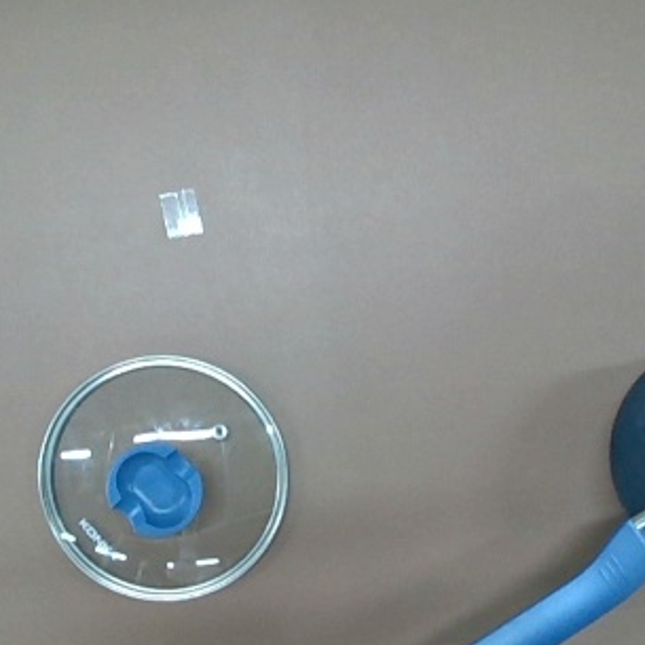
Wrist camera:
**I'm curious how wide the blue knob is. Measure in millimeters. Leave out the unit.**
59

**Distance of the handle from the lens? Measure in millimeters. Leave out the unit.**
507

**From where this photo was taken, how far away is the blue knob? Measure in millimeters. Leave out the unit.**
522

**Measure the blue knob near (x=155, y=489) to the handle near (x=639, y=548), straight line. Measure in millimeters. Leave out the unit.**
305

